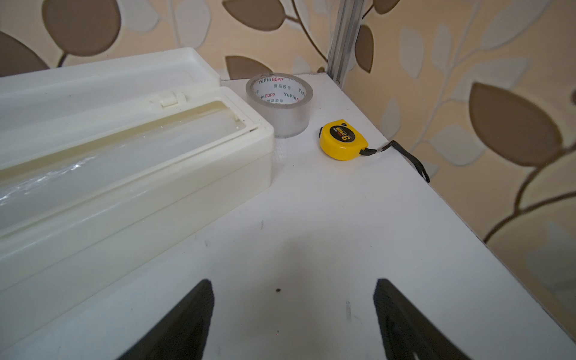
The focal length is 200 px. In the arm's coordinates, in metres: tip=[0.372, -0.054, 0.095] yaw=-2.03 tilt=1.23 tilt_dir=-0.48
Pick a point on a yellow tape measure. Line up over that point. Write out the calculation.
Yellow tape measure: pixel (343, 139)
Where the gripper would land: (283, 329)
Error right in the image ≈ 0.072 m
Error up in the image ≈ 0.196 m
Image right, in the arm's axes = (cos(yaw), sin(yaw)) = (cos(-2.03), sin(-2.03)) = (-0.443, -0.896)
Image up, in the arm's axes = (-sin(yaw), cos(yaw)) = (0.896, -0.443)
Move = error right × image right + error up × image up = 0.072 × (-0.443, -0.896) + 0.196 × (0.896, -0.443) = (0.144, -0.151) m
New position = tip + move = (0.372, -0.054) + (0.144, -0.151) = (0.516, -0.205) m
Distance to move = √(0.144² + (-0.151)²) = 0.209 m
Lined up to begin with (within 0.02 m)? 0.209 ≥ 0.02, so no
